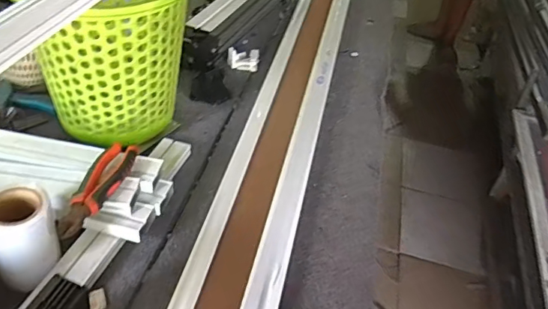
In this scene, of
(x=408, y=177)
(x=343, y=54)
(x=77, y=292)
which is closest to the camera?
(x=77, y=292)

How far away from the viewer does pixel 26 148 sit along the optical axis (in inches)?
24.18

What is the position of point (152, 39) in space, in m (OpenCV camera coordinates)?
(-0.158, -0.149, 0.585)

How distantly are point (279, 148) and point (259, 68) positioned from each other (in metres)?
0.255

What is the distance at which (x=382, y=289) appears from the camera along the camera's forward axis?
182.7 centimetres

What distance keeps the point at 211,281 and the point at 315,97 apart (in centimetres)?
40.5

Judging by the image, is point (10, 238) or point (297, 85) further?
point (297, 85)

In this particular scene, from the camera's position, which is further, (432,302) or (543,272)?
(432,302)

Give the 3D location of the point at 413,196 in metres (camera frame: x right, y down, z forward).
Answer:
(0.635, 0.189, 2.299)

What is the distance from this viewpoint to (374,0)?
49.55 inches

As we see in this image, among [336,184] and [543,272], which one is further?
[543,272]

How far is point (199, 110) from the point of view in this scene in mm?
801

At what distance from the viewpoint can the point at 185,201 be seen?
0.658 m

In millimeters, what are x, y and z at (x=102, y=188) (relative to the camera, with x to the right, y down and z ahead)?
(-207, 41, 545)

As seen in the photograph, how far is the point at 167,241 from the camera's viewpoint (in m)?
0.592

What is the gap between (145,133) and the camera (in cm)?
69.1

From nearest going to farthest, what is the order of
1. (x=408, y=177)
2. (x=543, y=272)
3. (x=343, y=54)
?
(x=343, y=54)
(x=543, y=272)
(x=408, y=177)

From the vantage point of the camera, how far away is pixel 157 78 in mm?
635

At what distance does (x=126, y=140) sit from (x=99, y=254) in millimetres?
204

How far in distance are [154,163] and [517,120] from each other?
5.235 feet

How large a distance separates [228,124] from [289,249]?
27.9 cm

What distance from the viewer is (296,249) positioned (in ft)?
1.978

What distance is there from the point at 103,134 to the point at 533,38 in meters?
1.679
